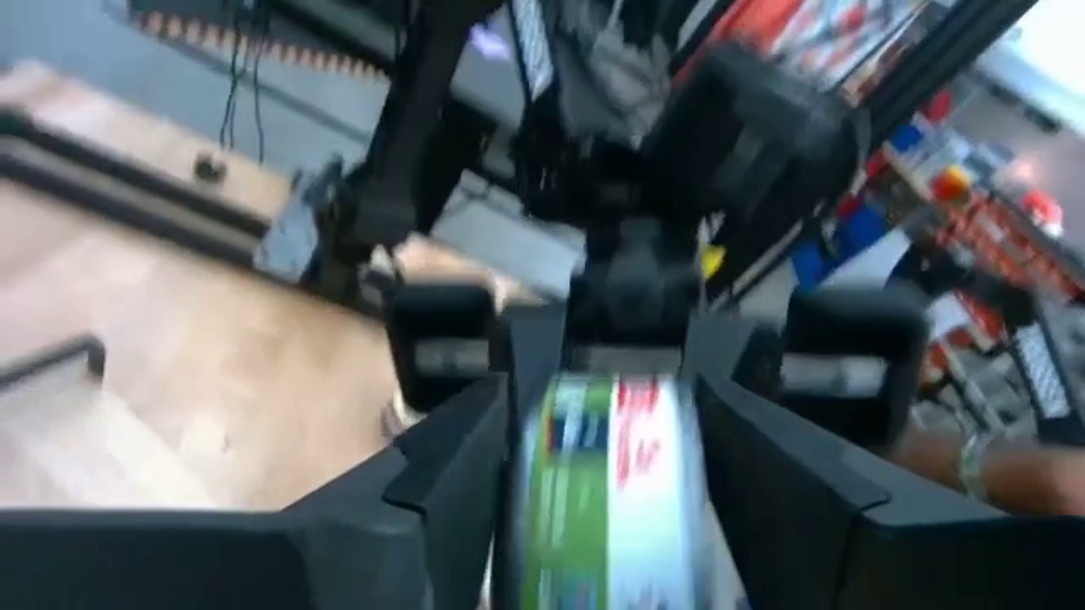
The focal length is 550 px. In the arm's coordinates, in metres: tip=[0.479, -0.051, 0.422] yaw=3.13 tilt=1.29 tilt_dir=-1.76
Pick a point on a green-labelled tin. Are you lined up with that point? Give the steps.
Green-labelled tin: pixel (592, 483)
Where the gripper would land if it went straight down: below the image
Gap right in the image ≈ -0.006 m
Gap up in the image ≈ -0.022 m (measured parallel to the ground, though from here the point appears above the landing spot)
Image right, in the arm's axes = (cos(yaw), sin(yaw)) = (cos(3.13), sin(3.13)) = (-1.000, 0.012)
Image up, in the arm's axes = (-sin(yaw), cos(yaw)) = (-0.012, -1.000)
Move = gap right × image right + gap up × image up = -0.006 × (-1.000, 0.012) + (-0.022) × (-0.012, -1.000) = (0.006, 0.022) m
New position = tip + move = (0.479, -0.051) + (0.006, 0.022) = (0.485, -0.029) m
Distance to move = √(0.006² + 0.022²) = 0.023 m
Lined up (within 0.02 m)? 0.023 ≥ 0.02, so no
